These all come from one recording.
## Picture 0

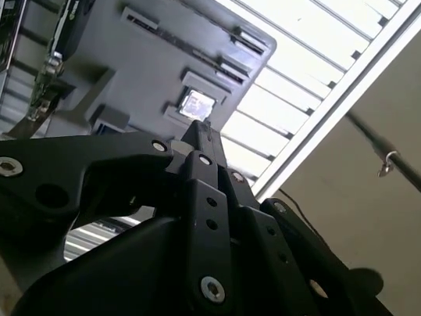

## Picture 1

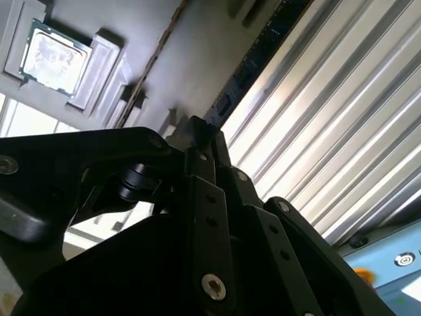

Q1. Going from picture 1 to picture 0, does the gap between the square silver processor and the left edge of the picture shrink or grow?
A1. grow

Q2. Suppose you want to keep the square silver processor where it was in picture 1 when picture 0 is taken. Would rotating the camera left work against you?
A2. yes

